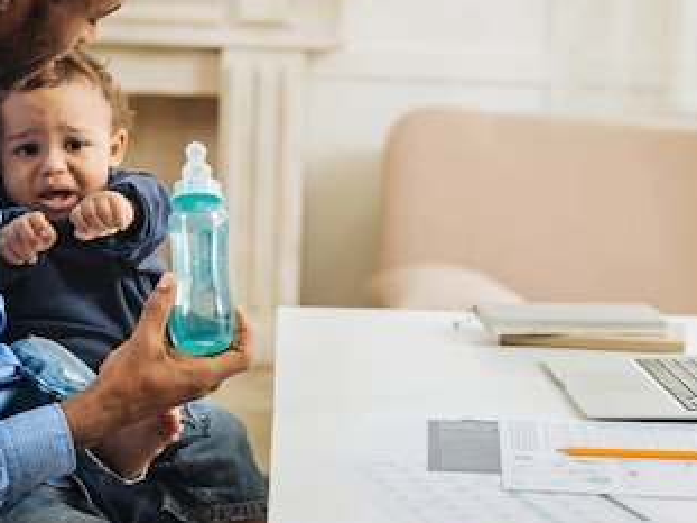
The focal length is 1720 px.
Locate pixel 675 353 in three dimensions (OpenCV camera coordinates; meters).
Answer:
(0.41, 0.12, 2.18)

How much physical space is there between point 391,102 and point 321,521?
9.07ft

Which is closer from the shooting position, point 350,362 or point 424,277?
point 350,362

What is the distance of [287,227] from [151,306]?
2412 mm

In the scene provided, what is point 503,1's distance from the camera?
160 inches

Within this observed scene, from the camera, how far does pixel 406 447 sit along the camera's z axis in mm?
1641

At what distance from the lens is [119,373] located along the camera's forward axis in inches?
59.9

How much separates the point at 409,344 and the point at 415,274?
1.36 m

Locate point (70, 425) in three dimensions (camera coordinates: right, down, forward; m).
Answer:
(-0.25, 0.14, 1.52)

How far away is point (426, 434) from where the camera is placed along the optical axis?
1697 millimetres

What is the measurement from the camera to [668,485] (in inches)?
60.8

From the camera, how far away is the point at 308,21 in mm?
3866

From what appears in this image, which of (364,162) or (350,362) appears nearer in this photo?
(350,362)

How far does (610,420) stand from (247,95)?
87.3 inches

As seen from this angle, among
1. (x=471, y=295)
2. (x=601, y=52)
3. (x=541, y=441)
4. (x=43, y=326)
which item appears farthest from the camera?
(x=601, y=52)

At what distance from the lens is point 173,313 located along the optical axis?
1.67m

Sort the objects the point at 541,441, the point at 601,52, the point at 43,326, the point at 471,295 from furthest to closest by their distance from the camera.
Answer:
the point at 601,52
the point at 471,295
the point at 43,326
the point at 541,441

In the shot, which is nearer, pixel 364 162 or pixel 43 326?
pixel 43 326

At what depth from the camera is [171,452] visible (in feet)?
6.16

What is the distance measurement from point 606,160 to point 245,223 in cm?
82

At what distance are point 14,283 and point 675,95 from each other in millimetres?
2392

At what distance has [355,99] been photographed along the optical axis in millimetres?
4089

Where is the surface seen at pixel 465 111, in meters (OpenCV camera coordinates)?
(0.26, -0.33, 3.82)
